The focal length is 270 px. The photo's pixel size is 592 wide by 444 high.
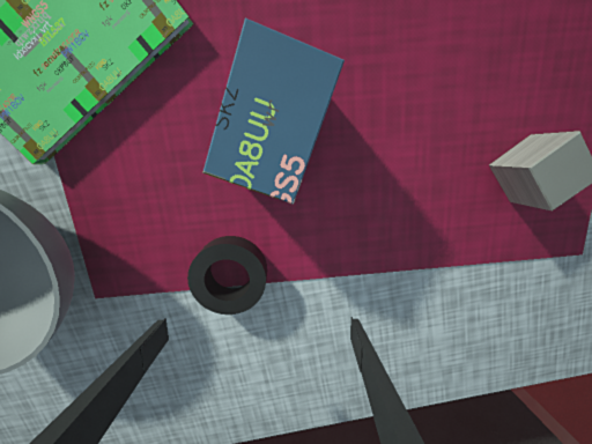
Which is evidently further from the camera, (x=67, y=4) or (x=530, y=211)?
(x=530, y=211)

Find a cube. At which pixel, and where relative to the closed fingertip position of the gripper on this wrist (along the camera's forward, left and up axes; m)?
[545,169], offset (0.022, -0.173, 0.089)

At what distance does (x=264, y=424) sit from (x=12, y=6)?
35.0 centimetres

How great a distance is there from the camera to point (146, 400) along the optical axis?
0.781 ft

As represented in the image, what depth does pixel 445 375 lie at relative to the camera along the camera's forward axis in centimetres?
24.6

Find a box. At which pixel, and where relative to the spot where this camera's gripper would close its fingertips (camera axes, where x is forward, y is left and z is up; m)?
[271, 112], offset (-0.018, -0.008, 0.107)

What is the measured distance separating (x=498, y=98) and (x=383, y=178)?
0.10 meters

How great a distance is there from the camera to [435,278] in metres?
0.22

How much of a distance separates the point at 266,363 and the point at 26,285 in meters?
0.19

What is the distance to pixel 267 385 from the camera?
240 millimetres

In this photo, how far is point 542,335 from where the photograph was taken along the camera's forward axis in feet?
0.79

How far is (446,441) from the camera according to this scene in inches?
17.32

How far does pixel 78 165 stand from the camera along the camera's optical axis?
186 mm

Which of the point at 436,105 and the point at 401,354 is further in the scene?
the point at 401,354

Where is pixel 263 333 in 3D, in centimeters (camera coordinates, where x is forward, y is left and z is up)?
(22.7, 2.8, -9.3)

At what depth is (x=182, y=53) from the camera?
0.567ft

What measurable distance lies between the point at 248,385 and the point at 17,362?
15.9 centimetres

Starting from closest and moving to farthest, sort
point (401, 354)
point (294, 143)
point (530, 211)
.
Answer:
point (294, 143), point (530, 211), point (401, 354)

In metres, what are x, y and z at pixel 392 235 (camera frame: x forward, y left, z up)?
(0.210, -0.075, -0.010)
